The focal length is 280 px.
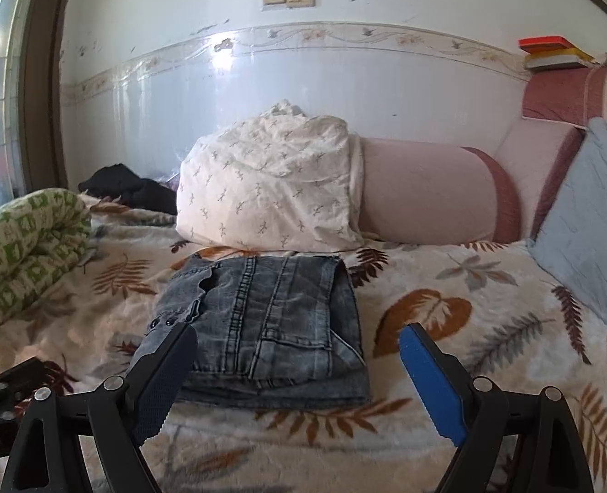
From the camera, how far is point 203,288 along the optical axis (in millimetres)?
298

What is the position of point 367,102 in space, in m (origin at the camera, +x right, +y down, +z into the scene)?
(0.196, -0.437, 0.757)

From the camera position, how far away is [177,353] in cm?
9.2

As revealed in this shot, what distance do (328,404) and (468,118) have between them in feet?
2.95

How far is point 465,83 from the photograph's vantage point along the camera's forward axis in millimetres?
674

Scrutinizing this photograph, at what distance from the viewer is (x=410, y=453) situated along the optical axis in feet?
0.56

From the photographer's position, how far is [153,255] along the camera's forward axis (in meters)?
0.50

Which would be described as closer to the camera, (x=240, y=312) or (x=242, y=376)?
(x=242, y=376)

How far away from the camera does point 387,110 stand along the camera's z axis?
0.76 meters

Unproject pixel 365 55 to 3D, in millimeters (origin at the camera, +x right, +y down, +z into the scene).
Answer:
(193, -577, 695)

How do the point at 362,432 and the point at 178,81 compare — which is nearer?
the point at 362,432

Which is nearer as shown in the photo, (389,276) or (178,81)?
(389,276)

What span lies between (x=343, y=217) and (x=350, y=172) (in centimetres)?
12.9

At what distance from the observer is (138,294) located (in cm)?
37.2

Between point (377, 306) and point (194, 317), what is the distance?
237mm

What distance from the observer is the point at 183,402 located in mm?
217

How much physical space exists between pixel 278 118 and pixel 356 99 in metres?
0.31
